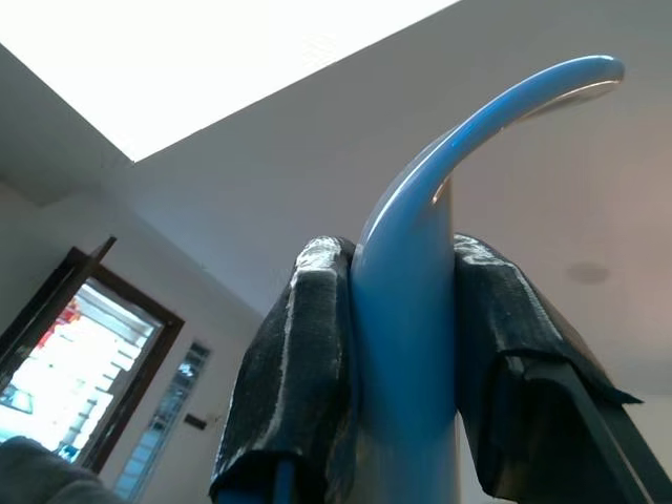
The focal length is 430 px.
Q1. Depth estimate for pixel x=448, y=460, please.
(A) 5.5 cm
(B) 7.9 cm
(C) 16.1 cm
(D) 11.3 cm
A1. (B)

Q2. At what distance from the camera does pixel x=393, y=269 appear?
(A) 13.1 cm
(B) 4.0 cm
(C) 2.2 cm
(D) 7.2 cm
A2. (D)

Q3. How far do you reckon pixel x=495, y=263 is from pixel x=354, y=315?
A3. 2.5 cm

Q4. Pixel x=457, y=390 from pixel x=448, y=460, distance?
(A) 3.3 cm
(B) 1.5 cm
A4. (B)

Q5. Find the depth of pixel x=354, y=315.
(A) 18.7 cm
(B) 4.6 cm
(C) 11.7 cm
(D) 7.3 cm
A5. (D)

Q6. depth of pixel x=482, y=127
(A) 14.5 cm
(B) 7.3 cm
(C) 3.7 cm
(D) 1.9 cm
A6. (B)

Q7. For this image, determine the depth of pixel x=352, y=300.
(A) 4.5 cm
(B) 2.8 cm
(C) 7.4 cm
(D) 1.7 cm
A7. (C)

